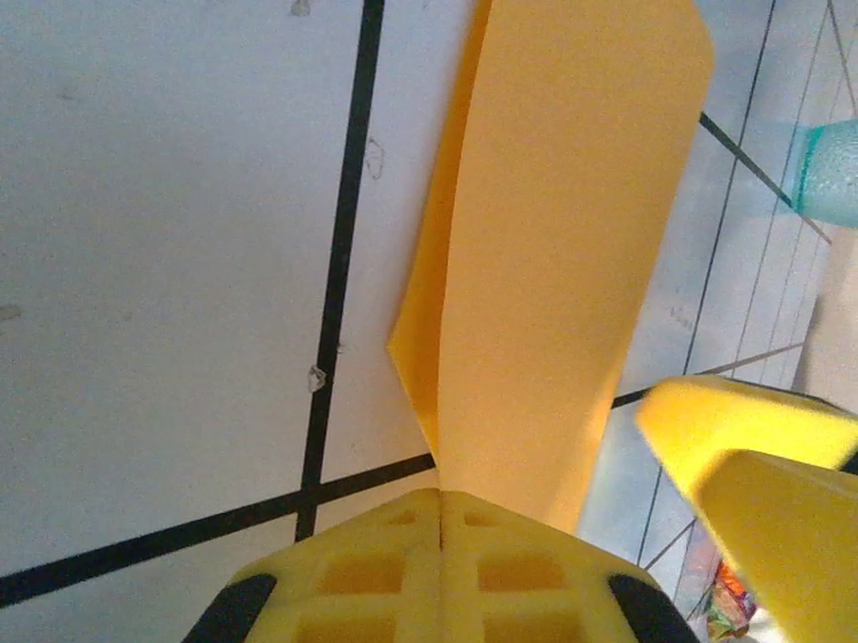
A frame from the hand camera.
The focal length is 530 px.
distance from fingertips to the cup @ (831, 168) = 0.33 meters
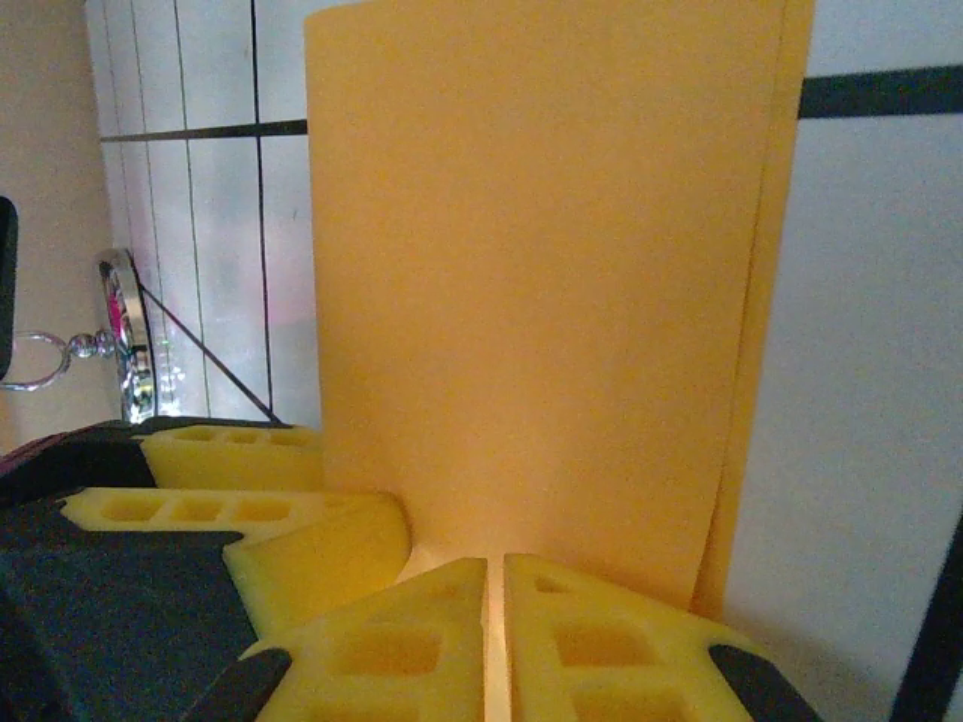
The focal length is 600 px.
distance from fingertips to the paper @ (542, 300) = 0.05 meters
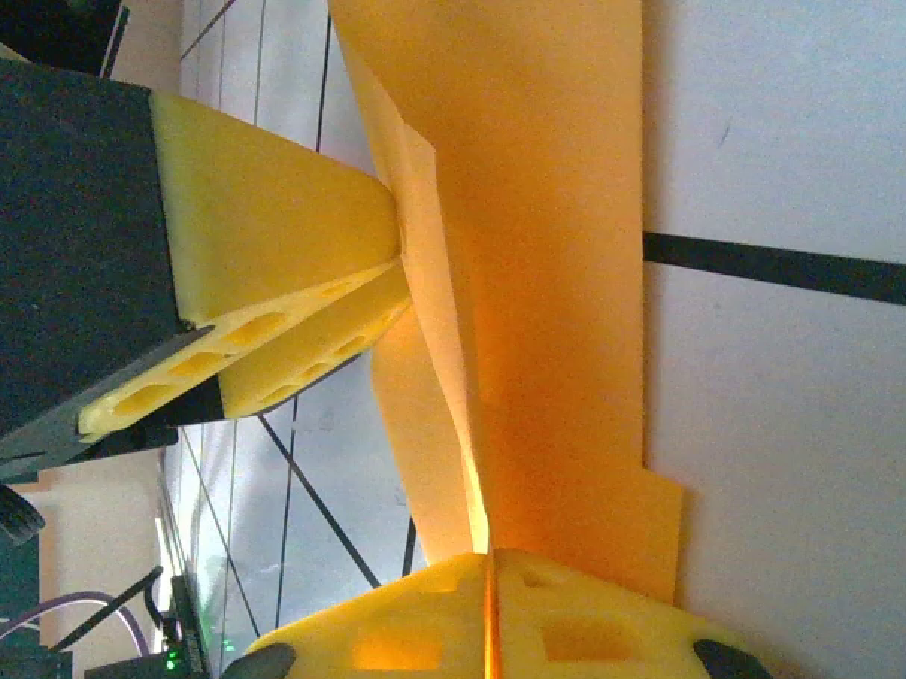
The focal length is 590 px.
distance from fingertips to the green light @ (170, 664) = 0.41 meters
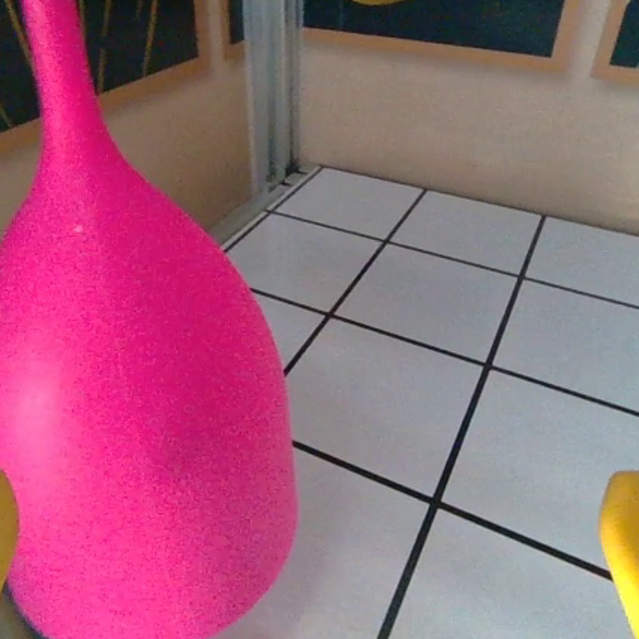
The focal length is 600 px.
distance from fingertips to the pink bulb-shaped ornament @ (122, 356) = 0.05 meters
